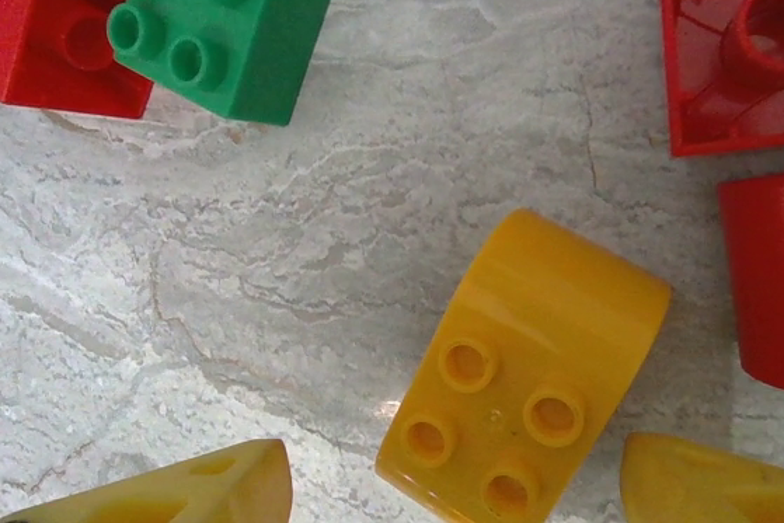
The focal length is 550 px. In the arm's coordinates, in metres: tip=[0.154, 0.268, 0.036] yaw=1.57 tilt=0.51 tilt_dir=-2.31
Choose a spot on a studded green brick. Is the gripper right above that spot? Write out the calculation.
Studded green brick: at (219, 18)
Spot straight below the gripper: (459, 461)
Gap right in the picture ≈ -0.045 m
Gap up in the picture ≈ 0.080 m
Picture right, in the arm's axes = (cos(yaw), sin(yaw)) = (cos(1.57), sin(1.57)) = (0.001, 1.000)
Picture up, in the arm's axes = (-sin(yaw), cos(yaw)) = (-1.000, 0.001)
Move = gap right * picture right + gap up * picture up = -0.045 * (0.001, 1.000) + 0.080 * (-1.000, 0.001) = (-0.080, -0.045) m
New position = tip + move = (0.154, 0.268) + (-0.080, -0.045) = (0.074, 0.223) m
Length of the move = sqrt((-0.080)^2 + (-0.045)^2) = 0.092 m
Lined up (within 0.02 m)? 0.092 >= 0.02, so no
